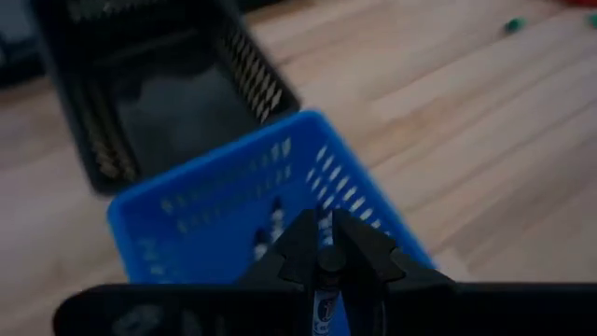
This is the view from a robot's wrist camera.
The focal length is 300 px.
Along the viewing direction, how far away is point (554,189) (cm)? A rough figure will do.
about 23 centimetres
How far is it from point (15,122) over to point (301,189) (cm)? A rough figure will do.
about 20 centimetres
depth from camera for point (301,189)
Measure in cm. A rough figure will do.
about 20 centimetres
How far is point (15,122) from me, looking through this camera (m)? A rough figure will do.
about 0.20 metres
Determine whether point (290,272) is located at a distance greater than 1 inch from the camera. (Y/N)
Y
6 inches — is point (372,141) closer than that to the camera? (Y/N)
N
